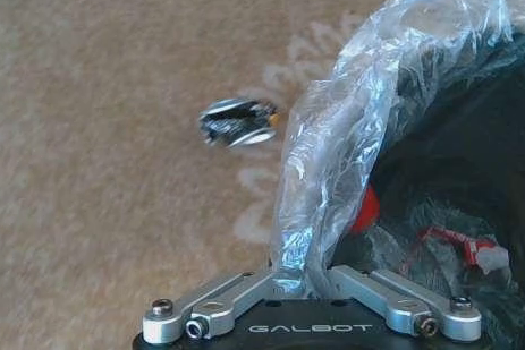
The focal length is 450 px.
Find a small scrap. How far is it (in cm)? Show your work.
Position in the image: (238, 121)
Edge pixels: (200, 125), (278, 118)
Span in the image = √((278 - 200)² + (125 - 118)²) = 78 px
Real span ≈ 7.9 cm
Distance = focal length × real span / span in the image = 450 × 7.9 / 78 = 45.6 cm
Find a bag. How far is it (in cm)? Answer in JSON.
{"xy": [362, 107], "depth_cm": 16.7}
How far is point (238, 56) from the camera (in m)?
0.528
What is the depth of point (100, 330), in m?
0.396
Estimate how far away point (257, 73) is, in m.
0.523
